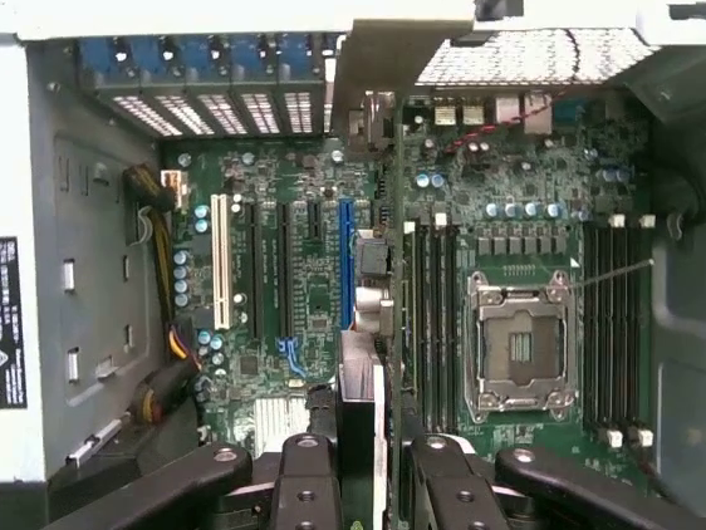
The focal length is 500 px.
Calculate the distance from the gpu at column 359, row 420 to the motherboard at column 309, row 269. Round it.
Roughly 0.21 meters in a straight line.

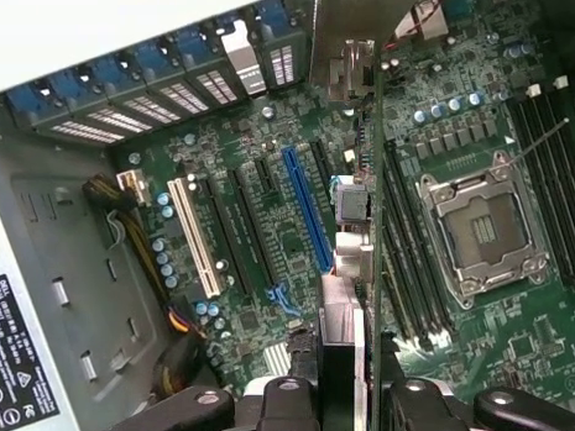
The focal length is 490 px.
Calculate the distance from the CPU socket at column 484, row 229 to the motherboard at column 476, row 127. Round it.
Roughly 0.07 meters in a straight line.

